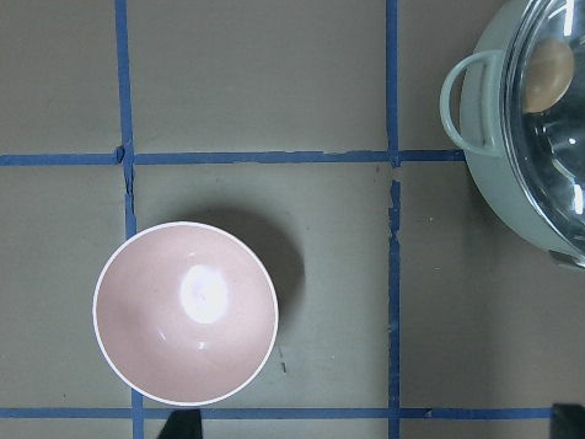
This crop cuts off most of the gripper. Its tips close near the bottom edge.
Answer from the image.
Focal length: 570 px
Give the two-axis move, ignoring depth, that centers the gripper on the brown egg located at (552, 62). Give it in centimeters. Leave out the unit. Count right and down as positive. (15.4, -14.3)
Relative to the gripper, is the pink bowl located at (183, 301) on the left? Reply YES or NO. YES
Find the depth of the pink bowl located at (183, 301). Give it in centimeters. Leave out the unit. 51.6
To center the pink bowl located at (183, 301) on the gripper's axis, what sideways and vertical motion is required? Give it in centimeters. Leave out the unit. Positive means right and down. (-14.6, 5.9)
